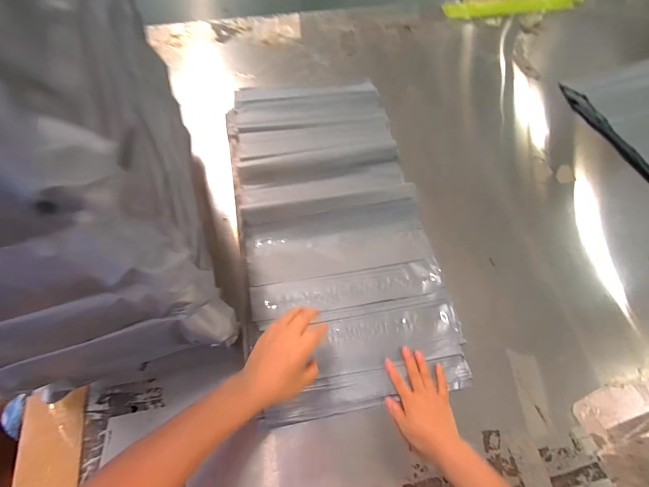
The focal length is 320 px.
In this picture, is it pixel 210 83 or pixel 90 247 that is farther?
pixel 210 83

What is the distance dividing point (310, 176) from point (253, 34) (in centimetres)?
53.8

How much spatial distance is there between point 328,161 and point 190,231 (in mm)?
384

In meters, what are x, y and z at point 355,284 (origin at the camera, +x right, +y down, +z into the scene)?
(0.059, 0.078, 0.620)

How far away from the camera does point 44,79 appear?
0.172 metres

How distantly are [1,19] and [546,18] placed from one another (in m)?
1.352

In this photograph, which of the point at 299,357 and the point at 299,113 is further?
the point at 299,113

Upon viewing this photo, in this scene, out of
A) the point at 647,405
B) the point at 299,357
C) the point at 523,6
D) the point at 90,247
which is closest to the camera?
the point at 90,247

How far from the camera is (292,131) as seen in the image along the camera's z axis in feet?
2.559

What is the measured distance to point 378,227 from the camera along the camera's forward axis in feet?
2.154

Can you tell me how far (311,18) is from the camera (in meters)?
0.977

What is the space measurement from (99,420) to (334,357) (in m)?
0.386

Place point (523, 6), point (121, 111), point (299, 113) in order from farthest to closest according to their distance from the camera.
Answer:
point (523, 6)
point (299, 113)
point (121, 111)

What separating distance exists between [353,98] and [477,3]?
58.3cm

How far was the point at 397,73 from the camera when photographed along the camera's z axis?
0.911 meters

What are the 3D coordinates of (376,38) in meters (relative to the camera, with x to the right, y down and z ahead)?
(0.155, -0.609, 0.963)

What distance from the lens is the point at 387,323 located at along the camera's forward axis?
1.947 ft

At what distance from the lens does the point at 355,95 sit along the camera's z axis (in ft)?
2.699

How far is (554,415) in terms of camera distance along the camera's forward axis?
54.4 cm

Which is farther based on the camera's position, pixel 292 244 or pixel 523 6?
pixel 523 6

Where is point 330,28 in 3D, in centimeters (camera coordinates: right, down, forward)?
(1.8, -64.6, 97.2)

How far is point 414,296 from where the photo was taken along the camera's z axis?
2.001 feet

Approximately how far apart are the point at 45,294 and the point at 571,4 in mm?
1509
